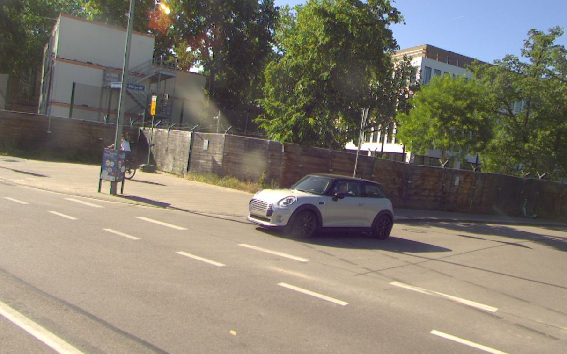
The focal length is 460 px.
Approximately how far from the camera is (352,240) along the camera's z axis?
10.7 m

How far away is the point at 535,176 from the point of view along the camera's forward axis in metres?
32.2

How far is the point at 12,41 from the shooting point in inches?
1667

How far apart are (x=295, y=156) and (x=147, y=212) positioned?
8.83 m

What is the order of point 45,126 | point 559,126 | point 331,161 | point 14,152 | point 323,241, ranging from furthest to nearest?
1. point 559,126
2. point 45,126
3. point 14,152
4. point 331,161
5. point 323,241

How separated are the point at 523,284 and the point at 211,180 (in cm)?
1512

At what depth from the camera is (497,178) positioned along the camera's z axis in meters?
26.0

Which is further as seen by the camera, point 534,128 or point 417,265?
point 534,128

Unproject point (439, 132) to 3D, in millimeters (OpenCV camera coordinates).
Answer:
(8537, -2343, 24823)

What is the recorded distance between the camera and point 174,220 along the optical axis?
34.6 feet

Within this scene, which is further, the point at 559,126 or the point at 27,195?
the point at 559,126

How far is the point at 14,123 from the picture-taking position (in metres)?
23.9

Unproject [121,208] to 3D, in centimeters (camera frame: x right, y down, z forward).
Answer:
(-395, 75, 1160)

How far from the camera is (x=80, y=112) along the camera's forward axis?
31.8 m

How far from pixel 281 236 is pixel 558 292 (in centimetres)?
524

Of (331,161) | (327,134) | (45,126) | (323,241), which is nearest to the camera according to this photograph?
(323,241)

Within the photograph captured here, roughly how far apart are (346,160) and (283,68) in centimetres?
492

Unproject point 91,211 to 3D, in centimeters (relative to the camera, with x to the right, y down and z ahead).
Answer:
(-417, 72, 1029)

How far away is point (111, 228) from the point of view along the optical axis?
28.0 feet

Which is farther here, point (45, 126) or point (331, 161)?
point (45, 126)

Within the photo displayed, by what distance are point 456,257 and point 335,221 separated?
2750mm

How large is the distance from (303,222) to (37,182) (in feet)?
30.9

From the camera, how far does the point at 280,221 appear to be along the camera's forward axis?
9.91 m
